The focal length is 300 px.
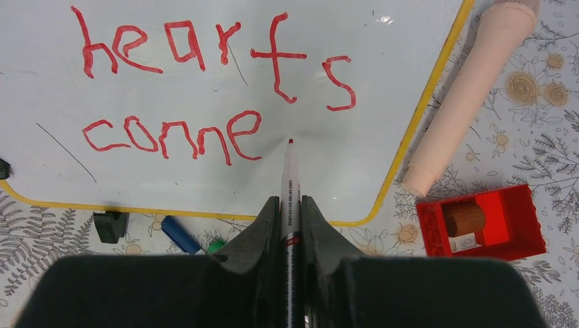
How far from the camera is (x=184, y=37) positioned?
160mm

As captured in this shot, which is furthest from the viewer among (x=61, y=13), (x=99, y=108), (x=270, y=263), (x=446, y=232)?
(x=446, y=232)

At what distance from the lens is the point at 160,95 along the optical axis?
0.182 meters

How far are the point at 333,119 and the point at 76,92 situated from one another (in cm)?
16.1

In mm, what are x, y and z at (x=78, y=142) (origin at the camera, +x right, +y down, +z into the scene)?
(-149, -17, 203)

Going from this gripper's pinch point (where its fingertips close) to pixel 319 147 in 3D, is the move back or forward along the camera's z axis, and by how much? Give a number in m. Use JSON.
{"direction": "forward", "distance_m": 0.058}

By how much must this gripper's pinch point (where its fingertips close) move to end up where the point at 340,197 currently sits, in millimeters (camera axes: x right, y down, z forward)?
(39, 5, 88)

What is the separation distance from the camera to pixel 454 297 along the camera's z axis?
0.031 meters

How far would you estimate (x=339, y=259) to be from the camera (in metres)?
0.074

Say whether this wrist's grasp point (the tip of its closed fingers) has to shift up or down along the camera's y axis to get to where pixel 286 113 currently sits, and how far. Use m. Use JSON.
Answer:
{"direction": "up", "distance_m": 0.053}

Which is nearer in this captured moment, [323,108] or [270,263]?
[270,263]

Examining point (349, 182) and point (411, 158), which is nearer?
point (349, 182)

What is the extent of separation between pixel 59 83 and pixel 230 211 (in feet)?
0.474

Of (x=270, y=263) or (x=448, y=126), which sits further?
(x=448, y=126)

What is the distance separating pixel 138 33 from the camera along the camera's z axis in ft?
0.518

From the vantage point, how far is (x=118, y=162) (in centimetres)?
21.5

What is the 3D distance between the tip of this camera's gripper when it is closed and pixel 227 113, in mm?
79

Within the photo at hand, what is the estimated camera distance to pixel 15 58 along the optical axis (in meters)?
0.165

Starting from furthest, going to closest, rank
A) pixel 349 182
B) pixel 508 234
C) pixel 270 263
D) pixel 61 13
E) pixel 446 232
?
pixel 508 234, pixel 446 232, pixel 349 182, pixel 61 13, pixel 270 263

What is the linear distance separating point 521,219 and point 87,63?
0.365 meters

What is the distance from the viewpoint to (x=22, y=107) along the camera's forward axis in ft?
0.608

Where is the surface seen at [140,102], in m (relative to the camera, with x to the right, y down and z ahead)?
(-0.096, -0.041, 0.185)

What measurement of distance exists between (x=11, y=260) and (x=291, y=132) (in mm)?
268

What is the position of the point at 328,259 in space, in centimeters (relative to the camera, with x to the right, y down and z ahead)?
(0.9, 2.3, 7.3)

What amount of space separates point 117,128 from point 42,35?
0.062 meters

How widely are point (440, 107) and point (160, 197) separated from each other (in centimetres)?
27.1

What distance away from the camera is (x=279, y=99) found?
7.23 inches
